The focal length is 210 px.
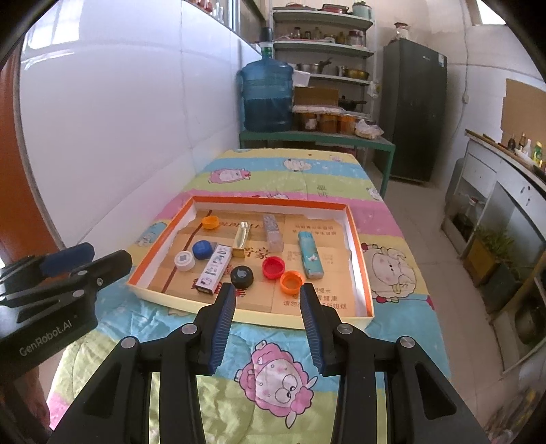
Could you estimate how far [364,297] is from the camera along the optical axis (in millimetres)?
224

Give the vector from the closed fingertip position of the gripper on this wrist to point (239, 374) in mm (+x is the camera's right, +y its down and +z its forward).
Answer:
(-31, 105, 48)

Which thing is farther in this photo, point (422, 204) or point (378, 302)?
point (422, 204)

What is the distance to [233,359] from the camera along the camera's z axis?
0.190 metres

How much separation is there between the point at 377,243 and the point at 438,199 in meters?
1.943

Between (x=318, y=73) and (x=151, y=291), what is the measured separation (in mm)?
2189

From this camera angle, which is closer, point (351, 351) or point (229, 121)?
point (351, 351)

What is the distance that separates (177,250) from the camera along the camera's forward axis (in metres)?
0.316

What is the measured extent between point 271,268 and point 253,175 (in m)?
0.338

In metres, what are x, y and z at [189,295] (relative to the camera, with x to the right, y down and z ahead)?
(-0.104, 0.081, 0.254)

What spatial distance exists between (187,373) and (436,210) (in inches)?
79.50

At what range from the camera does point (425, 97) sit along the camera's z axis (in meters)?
1.235

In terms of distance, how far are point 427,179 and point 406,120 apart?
0.705 meters

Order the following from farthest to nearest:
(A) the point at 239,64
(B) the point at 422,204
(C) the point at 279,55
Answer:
(C) the point at 279,55, (B) the point at 422,204, (A) the point at 239,64

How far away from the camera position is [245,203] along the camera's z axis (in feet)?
1.283

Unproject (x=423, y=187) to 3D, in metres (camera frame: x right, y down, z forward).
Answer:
(1.629, -0.484, 1.739)

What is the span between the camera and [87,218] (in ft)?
0.781

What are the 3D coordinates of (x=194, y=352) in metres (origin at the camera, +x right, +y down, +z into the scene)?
(-0.029, 0.046, 0.069)

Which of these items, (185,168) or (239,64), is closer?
(185,168)

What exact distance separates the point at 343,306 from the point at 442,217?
5.736 ft

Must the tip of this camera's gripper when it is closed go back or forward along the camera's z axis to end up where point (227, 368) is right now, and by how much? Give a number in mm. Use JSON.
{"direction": "forward", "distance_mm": 53}

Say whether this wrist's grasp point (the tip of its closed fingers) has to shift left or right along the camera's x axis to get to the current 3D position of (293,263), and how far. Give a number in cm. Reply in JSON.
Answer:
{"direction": "right", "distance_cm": 3.4}

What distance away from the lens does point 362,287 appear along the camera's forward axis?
23.6 cm

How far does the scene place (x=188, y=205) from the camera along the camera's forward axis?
38.5 centimetres

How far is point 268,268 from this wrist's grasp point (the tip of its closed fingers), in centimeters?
15.5

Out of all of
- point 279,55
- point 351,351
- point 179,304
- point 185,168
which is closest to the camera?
point 351,351

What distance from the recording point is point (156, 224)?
0.384m
